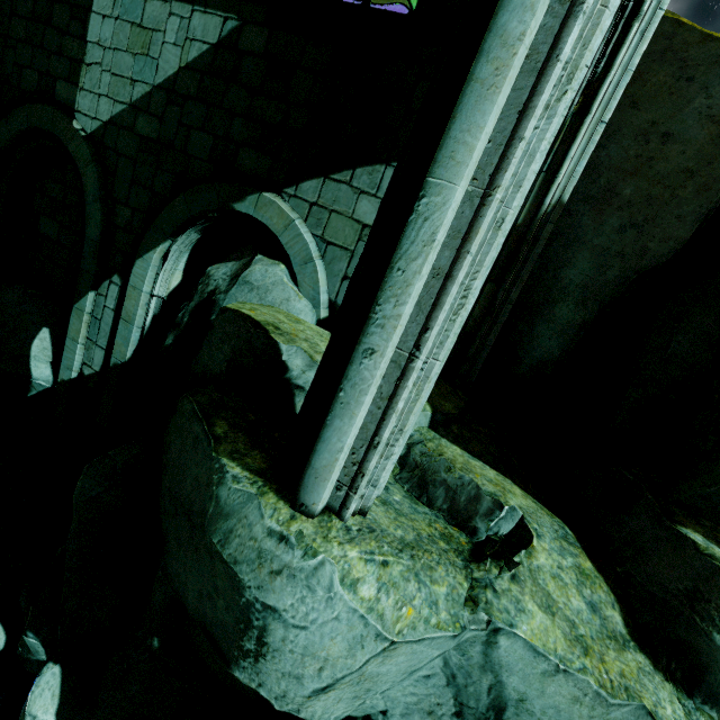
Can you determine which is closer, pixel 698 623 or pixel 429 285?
pixel 429 285

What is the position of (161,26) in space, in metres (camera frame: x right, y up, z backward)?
(-3.23, 5.42, -5.85)

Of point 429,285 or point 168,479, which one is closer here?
point 429,285

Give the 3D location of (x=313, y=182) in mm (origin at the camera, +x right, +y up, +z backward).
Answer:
(-682, 2588, -5258)

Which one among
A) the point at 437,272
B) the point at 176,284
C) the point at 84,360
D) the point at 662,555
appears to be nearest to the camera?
the point at 437,272

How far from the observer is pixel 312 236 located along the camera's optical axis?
5.35 metres

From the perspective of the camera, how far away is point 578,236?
4766mm

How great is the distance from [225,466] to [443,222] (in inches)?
82.4

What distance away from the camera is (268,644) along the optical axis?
2039 millimetres

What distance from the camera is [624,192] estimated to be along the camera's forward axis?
4566mm

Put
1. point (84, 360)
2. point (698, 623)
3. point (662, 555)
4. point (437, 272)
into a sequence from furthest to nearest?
point (84, 360), point (662, 555), point (698, 623), point (437, 272)

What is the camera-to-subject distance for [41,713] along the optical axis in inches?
219

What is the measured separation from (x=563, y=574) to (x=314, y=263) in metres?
4.55

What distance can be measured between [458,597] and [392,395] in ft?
4.19

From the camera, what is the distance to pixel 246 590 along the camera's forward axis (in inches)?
82.7

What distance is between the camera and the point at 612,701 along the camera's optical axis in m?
1.92

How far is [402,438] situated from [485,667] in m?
1.37

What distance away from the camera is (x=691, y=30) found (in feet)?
15.3

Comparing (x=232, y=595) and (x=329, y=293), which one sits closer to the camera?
(x=232, y=595)

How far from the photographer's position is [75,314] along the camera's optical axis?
7.18 metres

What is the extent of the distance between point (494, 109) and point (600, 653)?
301 cm

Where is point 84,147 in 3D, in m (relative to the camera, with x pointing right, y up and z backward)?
(-5.05, 3.89, -6.61)

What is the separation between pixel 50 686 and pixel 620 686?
8.24 m
